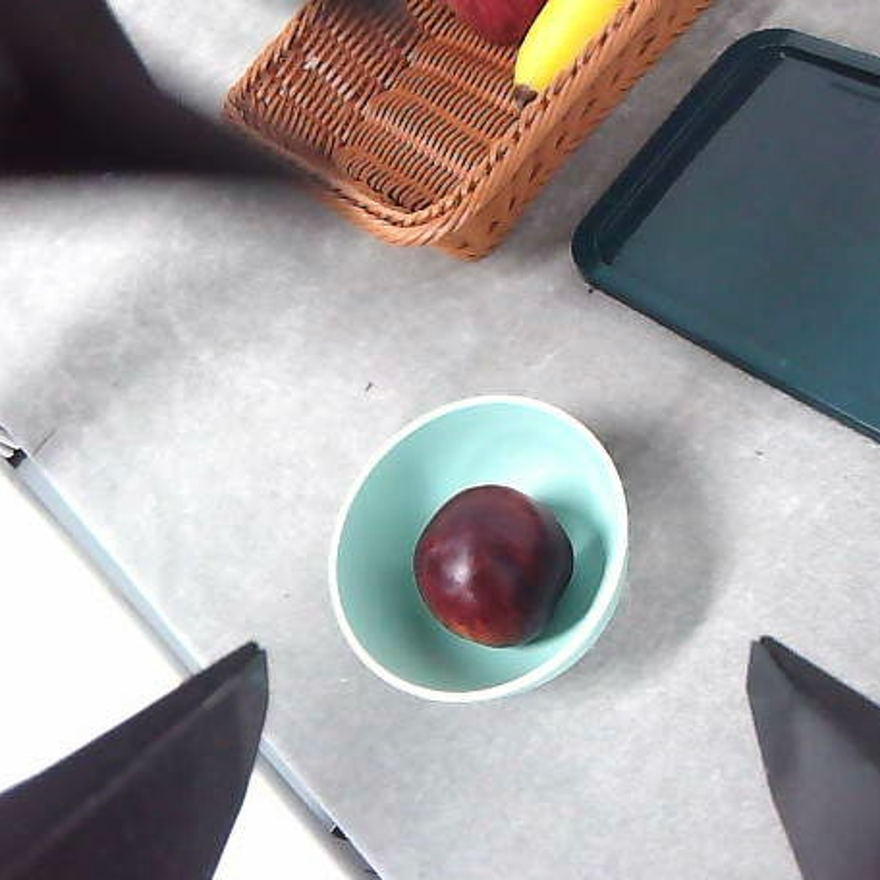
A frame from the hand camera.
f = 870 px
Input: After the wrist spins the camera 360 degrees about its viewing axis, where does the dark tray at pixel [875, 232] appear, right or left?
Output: right
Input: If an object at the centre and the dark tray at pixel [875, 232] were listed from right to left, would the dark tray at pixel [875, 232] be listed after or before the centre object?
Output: before
